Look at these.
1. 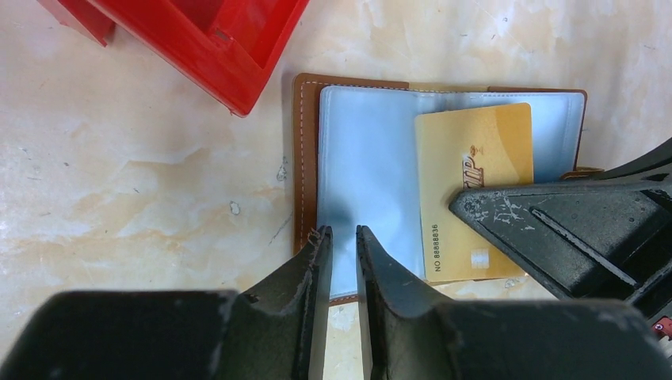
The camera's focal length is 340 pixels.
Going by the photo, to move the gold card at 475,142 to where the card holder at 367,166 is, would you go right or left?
Left.
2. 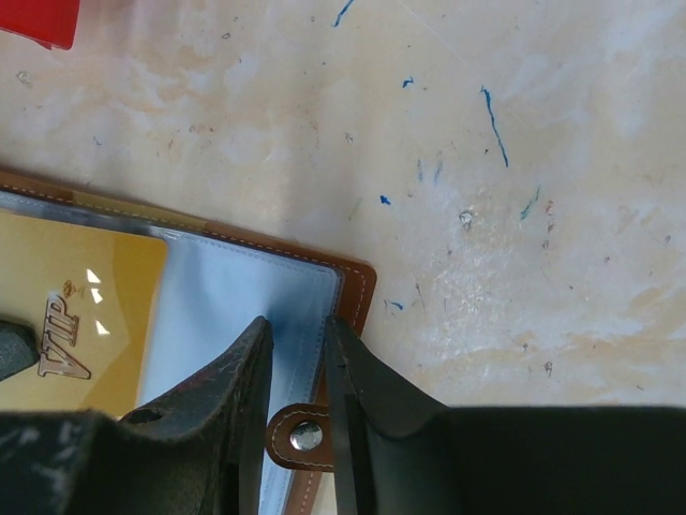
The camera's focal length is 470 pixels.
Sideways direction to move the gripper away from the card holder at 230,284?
Right.
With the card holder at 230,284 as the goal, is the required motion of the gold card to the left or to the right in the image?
Right.
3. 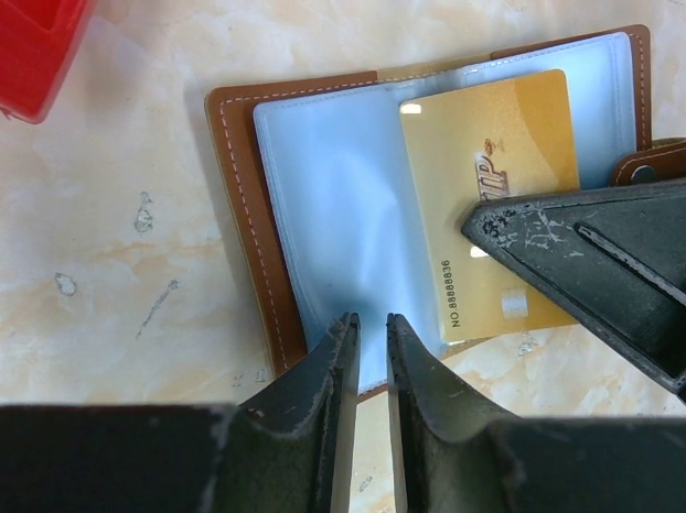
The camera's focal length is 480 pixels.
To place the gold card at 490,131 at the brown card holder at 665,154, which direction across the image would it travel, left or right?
Right.
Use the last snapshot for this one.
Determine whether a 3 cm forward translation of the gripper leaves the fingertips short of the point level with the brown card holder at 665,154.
Yes.
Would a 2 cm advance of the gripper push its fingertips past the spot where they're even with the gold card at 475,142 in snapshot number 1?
No.
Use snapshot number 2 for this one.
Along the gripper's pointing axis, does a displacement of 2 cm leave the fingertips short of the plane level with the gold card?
No.
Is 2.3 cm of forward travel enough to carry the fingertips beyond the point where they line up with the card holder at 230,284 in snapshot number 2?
Yes.
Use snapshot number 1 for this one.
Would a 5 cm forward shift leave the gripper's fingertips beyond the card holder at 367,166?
Yes.
